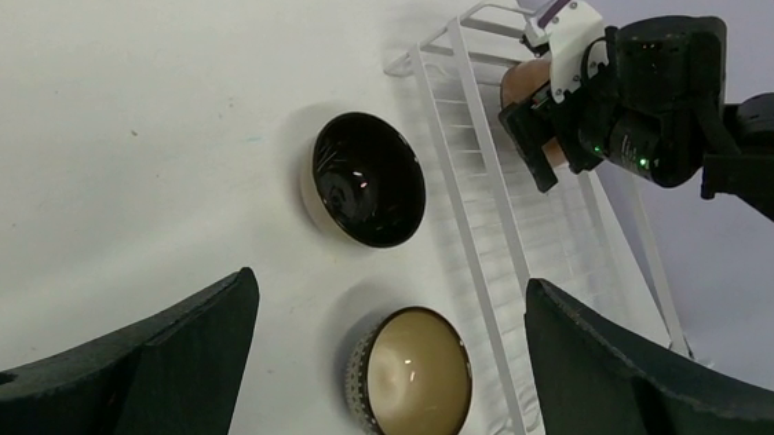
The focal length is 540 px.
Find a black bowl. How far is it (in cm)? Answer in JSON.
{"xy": [368, 182], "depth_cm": 48.0}
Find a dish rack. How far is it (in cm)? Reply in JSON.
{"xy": [513, 248], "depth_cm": 47.1}
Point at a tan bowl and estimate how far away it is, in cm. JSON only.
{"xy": [408, 370], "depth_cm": 46.5}
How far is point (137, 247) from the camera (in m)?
0.35
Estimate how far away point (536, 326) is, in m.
0.14
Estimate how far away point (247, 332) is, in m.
0.14
